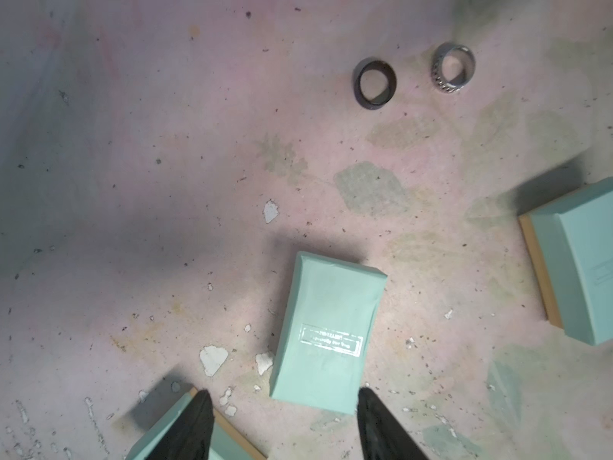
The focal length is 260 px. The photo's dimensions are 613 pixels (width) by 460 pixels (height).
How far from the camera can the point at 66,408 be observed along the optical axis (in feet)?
0.495

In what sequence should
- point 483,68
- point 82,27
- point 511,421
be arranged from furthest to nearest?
point 511,421, point 483,68, point 82,27

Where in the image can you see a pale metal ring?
(453, 68)

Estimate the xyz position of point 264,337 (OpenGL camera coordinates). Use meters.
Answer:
(-0.029, -0.067, -0.166)

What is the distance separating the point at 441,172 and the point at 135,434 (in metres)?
0.260

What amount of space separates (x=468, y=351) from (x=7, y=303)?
0.305m

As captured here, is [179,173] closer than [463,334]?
Yes

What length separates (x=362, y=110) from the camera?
0.539ft

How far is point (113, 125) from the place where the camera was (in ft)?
0.477

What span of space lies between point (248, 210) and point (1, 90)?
0.501 ft

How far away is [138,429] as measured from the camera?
0.518 ft

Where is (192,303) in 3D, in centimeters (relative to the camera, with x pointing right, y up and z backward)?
(-7.5, -4.4, -15.8)

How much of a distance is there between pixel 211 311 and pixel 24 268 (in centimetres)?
11.7

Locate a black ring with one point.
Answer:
(374, 83)

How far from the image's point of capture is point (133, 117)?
14.7 cm

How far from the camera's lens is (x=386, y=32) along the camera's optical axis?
0.163 metres

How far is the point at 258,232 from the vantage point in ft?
0.527

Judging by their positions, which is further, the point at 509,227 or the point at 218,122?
the point at 509,227

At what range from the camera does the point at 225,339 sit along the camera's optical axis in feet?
0.532
